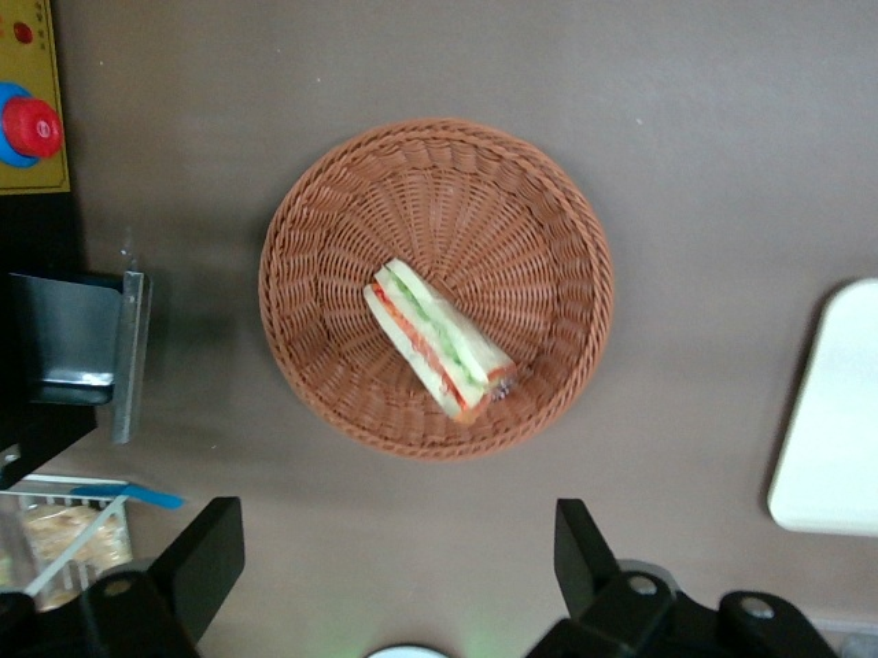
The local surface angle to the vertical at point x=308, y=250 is 31°.
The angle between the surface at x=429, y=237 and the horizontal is 2°.
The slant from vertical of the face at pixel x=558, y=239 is 27°.
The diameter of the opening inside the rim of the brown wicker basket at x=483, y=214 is 27 cm.
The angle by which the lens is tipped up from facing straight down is 19°.
